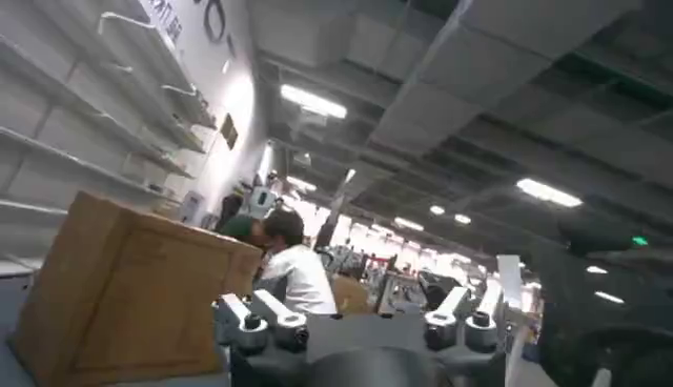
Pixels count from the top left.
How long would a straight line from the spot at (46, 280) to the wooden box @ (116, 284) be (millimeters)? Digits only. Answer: 326
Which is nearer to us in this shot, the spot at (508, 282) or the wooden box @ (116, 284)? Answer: wooden box @ (116, 284)
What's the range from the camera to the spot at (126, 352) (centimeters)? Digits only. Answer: 129.2
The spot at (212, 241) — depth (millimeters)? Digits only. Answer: 1569
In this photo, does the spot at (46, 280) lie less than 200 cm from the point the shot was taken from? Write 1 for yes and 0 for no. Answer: 1
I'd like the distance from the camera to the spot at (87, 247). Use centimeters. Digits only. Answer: 123.4
